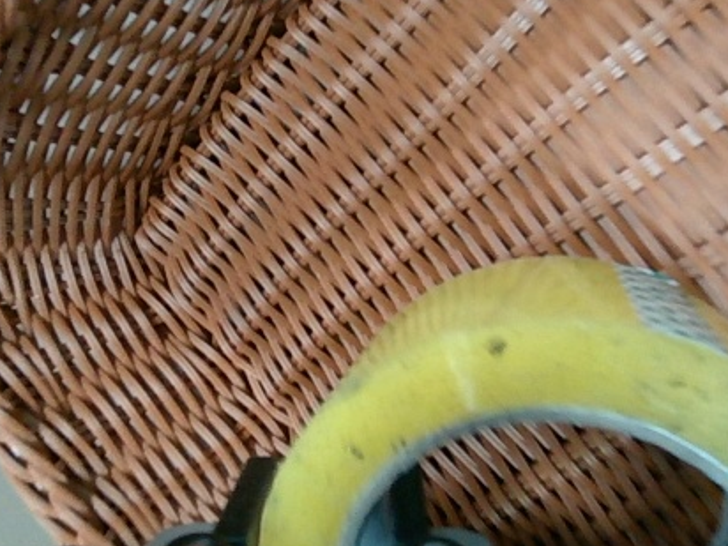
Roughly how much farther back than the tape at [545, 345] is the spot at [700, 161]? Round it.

0.04 m.

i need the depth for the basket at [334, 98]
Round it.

0.18 m.

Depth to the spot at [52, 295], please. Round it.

0.20 m.

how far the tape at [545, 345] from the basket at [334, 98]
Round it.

0.10 m.

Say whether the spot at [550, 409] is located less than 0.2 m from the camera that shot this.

Yes.

